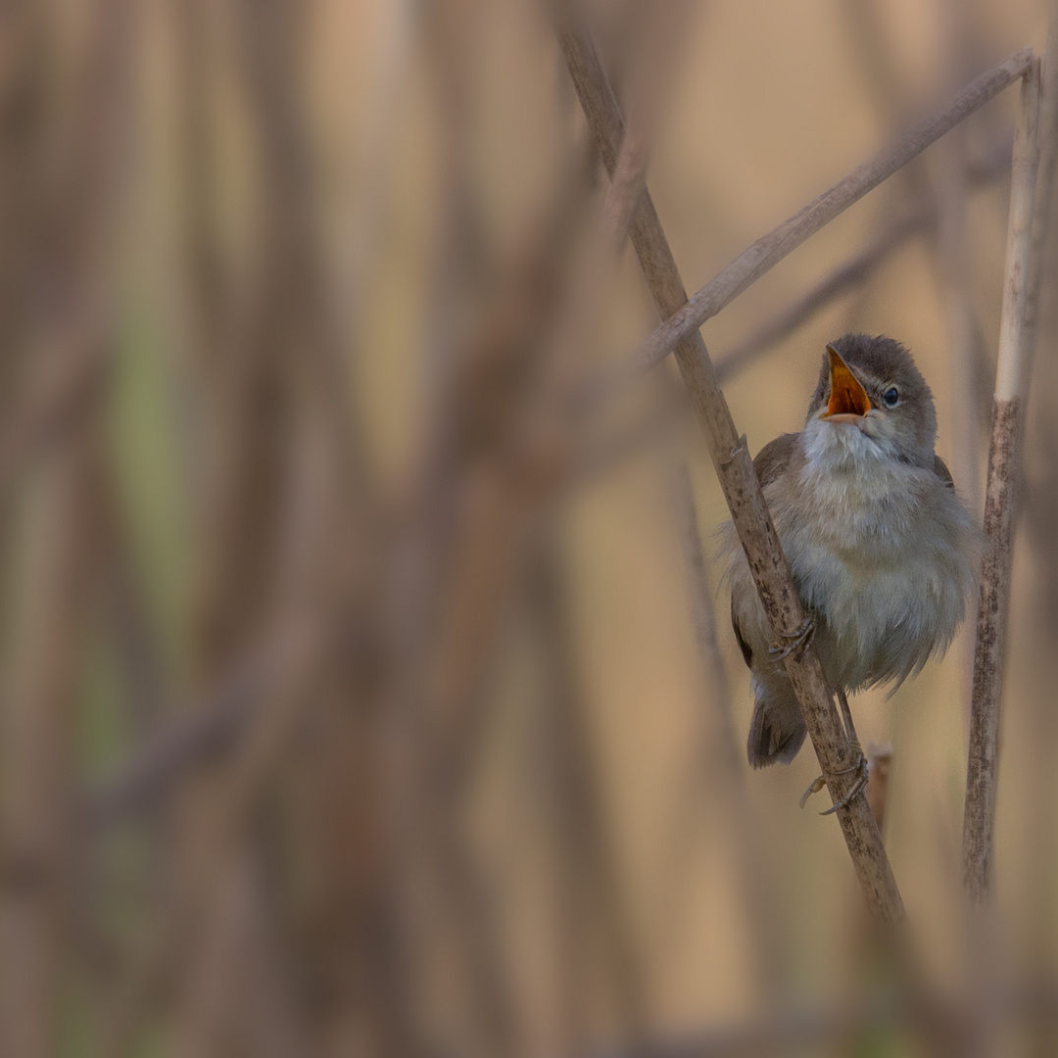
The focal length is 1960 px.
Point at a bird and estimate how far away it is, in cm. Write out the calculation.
Location: (855, 541)
Endpoints: (813, 790), (892, 341)
Span in pixels = √((892 - 813)² + (790 - 341)²) = 456 px
Actual span ≈ 10.9 cm
Depth = focal length · actual span / span in pixels = 1960 · 10.9 / 456 = 46.9 cm
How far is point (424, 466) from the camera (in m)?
0.378
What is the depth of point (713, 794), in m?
0.435
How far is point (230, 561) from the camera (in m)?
0.412
